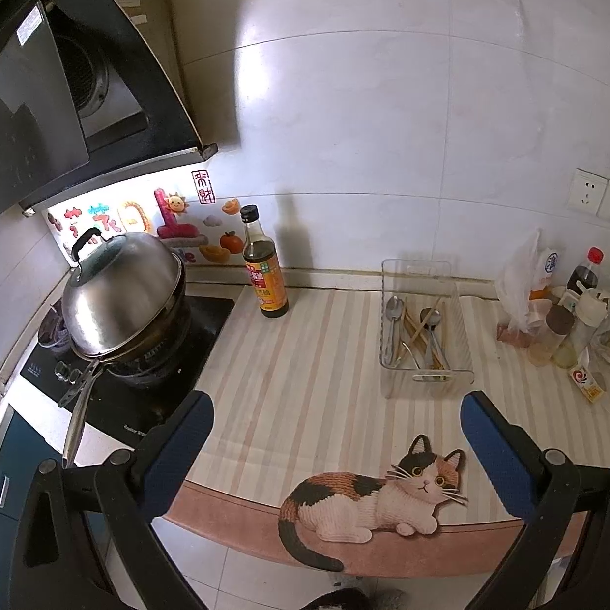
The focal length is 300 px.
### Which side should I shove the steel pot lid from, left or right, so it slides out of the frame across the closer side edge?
Right

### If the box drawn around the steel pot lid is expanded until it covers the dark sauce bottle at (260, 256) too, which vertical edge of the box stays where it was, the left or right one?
Left

